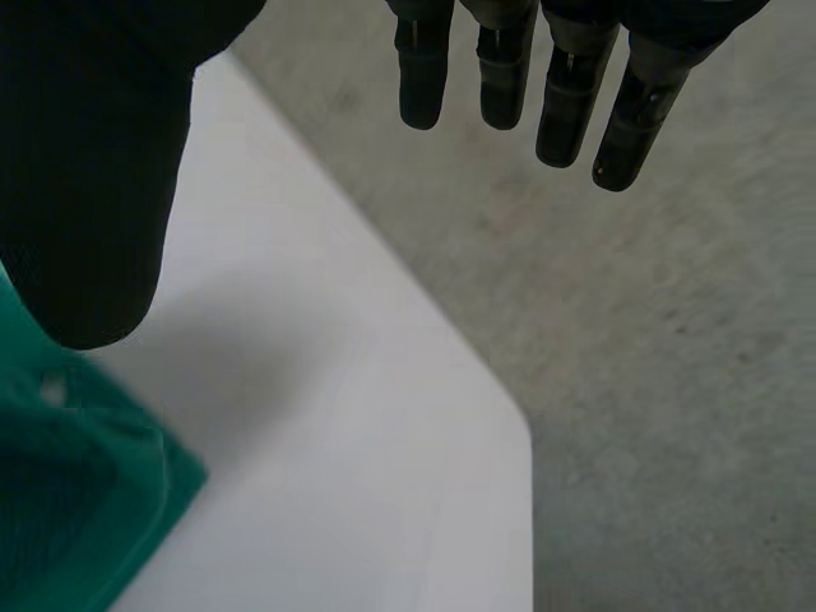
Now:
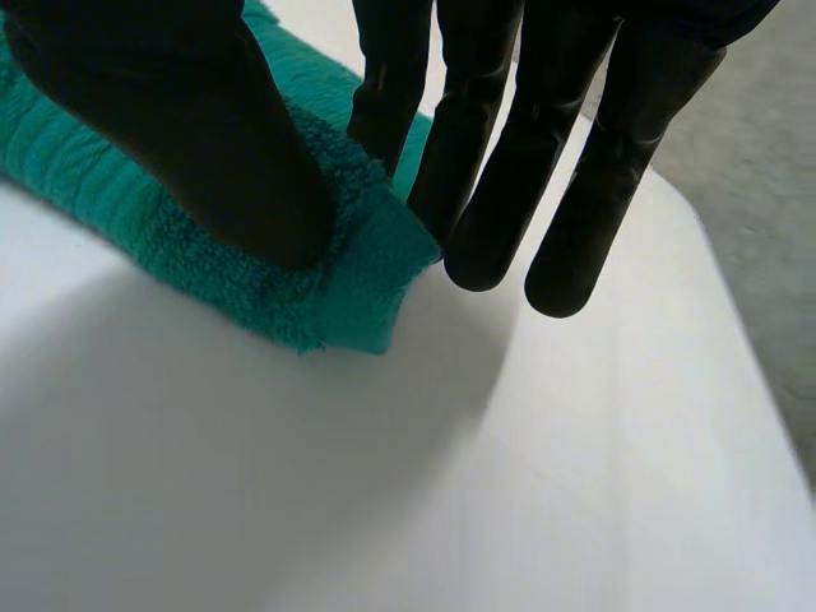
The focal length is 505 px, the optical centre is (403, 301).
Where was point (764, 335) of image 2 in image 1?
[571, 549]
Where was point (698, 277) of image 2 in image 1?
[508, 553]
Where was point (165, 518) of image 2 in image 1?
out of view
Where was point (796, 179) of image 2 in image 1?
[616, 429]
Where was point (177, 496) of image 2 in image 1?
out of view
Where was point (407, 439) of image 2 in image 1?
out of view
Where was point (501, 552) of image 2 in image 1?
out of view
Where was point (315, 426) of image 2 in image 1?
out of view
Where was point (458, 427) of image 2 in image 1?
out of view
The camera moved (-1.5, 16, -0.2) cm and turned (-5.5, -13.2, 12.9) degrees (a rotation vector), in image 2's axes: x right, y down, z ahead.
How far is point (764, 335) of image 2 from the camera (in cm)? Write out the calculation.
In image 1: (571, 549)
Lens distortion: small
With the camera's turn undone = (571, 549) rotated by (5.5, 13.2, -12.9) degrees = (755, 458)
Disparity in y = 458 - 335 = 123 px
Pixels from centre = 458 - 301 = 157 px
Depth = (focal length × move down - pixels from centre × move ahead) / disparity = (505 × 16 - 157 × (-0.2)) / 123 = (8080 - (-31.4)) / 123 = 8111.4 / 123 = 65.9 cm
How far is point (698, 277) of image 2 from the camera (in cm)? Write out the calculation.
In image 1: (508, 553)
Lens distortion: small
With the camera's turn undone = (508, 553) rotated by (5.5, 13.2, -12.9) degrees = (683, 471)
Disparity in y = 471 - 277 = 194 px
Pixels from centre = 471 - 301 = 170 px
Depth = (focal length × move down - pixels from centre × move ahead) / disparity = (505 × 16 - 170 × (-0.2)) / 194 = (8080 - (-34)) / 194 = 8114 / 194 = 41.8 cm
